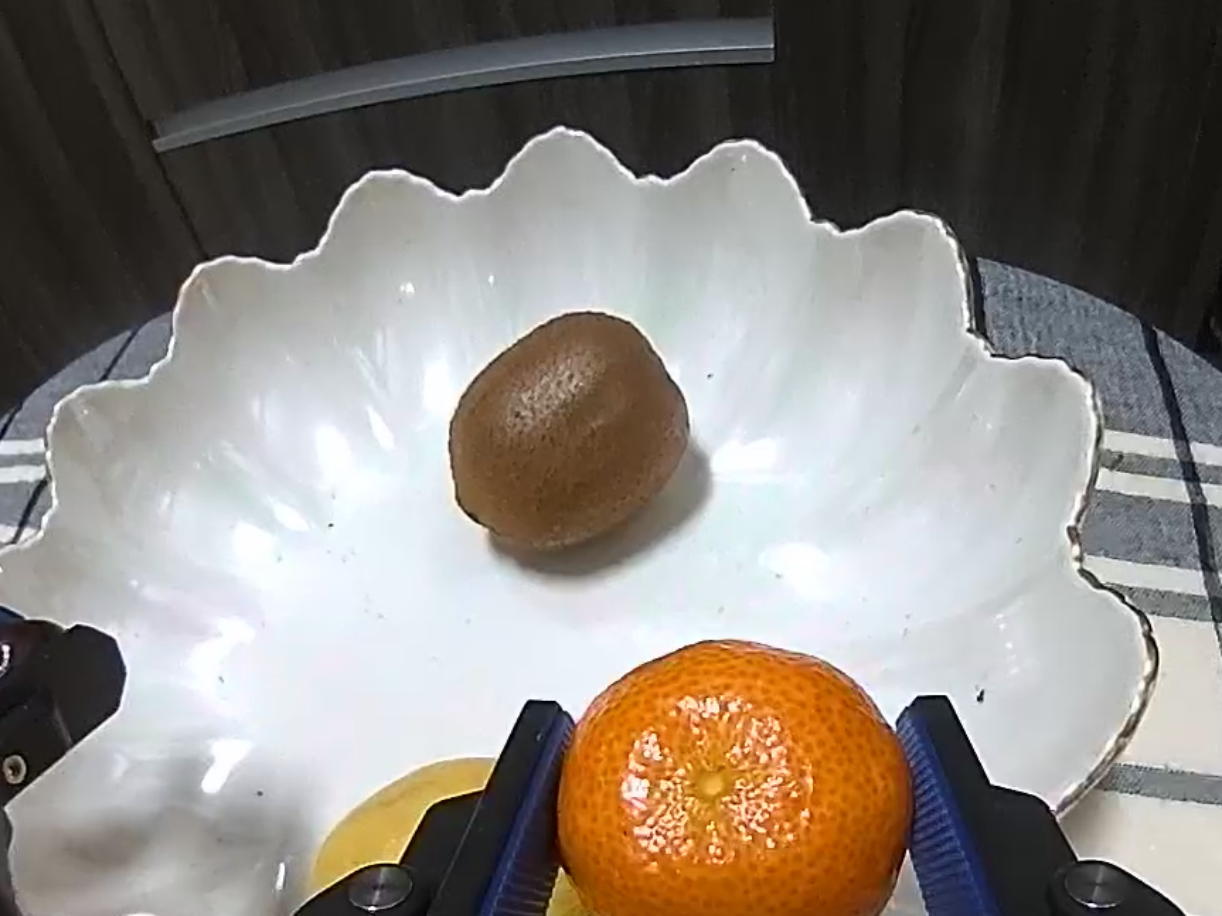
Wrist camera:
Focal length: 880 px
- Which side should I shove the white scalloped bowl @ (874, 504) from, right or left, so it slides out of the frame across the closer side edge?
- Left.
- Would taping a card over the left half of the image leave the white scalloped bowl @ (874, 504) mostly uncovered?
- Yes.
